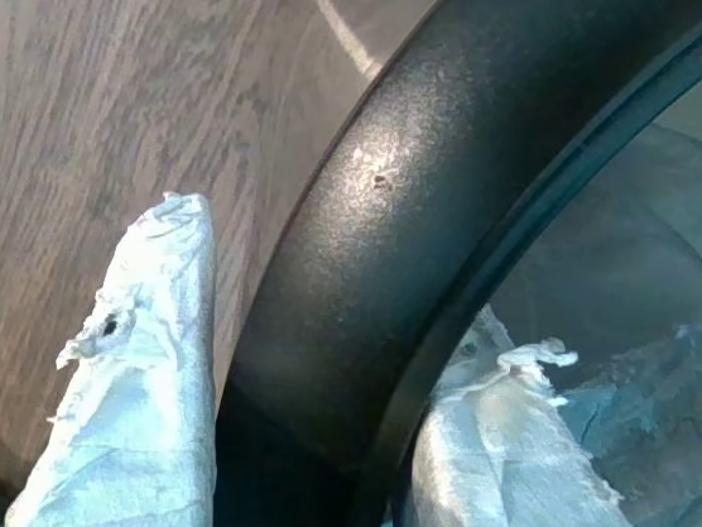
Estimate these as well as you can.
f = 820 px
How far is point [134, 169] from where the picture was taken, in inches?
Estimated at 16.4 inches.

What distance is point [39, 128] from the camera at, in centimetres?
That's 40.6 centimetres.

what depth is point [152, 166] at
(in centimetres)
41.5 centimetres.

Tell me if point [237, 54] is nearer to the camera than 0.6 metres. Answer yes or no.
yes

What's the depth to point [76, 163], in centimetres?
It's roughly 41.3 centimetres from the lens.

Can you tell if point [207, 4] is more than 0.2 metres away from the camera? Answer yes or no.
yes

